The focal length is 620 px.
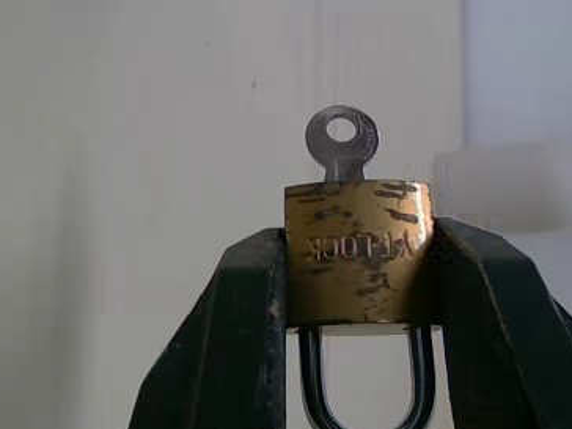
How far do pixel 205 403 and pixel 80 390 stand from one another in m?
0.115

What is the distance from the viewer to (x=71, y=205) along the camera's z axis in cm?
17.1

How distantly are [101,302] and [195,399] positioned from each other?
0.395 feet

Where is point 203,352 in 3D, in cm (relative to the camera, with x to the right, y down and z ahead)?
(-0.9, 1.5, 6.9)

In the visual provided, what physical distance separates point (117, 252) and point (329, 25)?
22.1 cm

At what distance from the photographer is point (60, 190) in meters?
0.168

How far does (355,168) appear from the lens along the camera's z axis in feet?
0.334

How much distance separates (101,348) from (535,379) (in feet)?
0.450

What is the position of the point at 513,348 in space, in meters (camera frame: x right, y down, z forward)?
(0.024, 0.014, 0.066)

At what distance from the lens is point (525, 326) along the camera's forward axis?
6.9 centimetres

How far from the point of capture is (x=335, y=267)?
9.3cm

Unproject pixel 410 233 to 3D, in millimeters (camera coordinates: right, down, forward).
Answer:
(19, 3, 93)

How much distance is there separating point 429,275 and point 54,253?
0.109m

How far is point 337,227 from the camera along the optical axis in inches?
3.70

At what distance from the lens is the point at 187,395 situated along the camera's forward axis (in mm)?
67

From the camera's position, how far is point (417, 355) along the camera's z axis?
9.6 centimetres

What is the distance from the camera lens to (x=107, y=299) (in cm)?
18.0
